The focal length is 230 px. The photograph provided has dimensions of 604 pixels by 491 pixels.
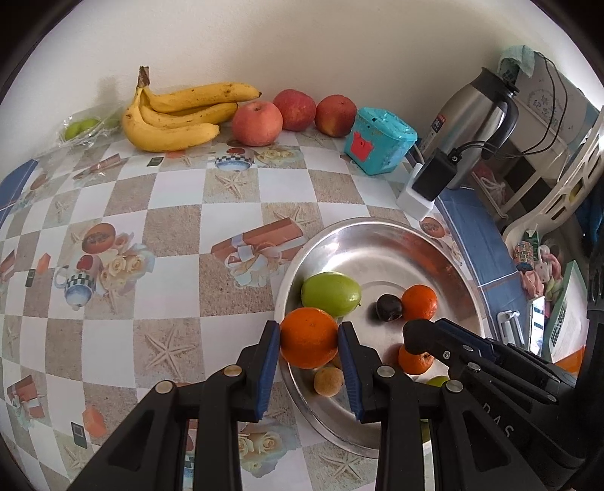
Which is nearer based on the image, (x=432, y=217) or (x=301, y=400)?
(x=301, y=400)

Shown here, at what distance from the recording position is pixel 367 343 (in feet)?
0.663

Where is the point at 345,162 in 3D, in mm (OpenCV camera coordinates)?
(59, -155, 321)

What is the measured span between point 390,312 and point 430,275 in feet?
0.295

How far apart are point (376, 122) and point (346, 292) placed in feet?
0.760

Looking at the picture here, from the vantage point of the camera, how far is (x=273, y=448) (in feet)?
0.461

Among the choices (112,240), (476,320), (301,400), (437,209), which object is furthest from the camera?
(437,209)

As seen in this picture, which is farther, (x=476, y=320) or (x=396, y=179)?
(x=396, y=179)

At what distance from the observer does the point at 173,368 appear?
0.153 meters

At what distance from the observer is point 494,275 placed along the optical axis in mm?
301

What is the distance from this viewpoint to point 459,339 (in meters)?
0.116

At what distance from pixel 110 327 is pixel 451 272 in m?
0.362

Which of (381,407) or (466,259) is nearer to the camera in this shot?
(381,407)

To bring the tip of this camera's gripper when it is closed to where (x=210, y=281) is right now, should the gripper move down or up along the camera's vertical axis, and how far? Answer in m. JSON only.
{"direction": "up", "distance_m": 0.021}

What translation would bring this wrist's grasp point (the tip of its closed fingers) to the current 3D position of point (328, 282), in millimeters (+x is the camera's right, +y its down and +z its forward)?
(18, -22, 53)

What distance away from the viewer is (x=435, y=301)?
19.6cm

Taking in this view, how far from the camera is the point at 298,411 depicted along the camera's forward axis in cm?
16.0

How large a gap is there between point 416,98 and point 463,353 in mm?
533

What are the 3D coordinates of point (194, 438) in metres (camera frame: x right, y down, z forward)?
(-0.086, 0.132, 0.126)

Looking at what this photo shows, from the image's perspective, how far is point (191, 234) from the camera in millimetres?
209

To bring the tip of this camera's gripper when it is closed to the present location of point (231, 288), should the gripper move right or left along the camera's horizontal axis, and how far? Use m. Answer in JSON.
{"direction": "left", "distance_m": 0.065}

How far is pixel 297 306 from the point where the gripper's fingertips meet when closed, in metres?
0.058

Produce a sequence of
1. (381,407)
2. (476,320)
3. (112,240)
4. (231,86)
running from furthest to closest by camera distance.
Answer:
(231,86) → (476,320) → (112,240) → (381,407)

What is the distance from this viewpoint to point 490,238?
34.9 cm

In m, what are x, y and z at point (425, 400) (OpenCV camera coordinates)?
(0.042, 0.047, 0.063)

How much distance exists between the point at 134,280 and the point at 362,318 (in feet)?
0.723

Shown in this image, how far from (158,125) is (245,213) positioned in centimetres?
21.5
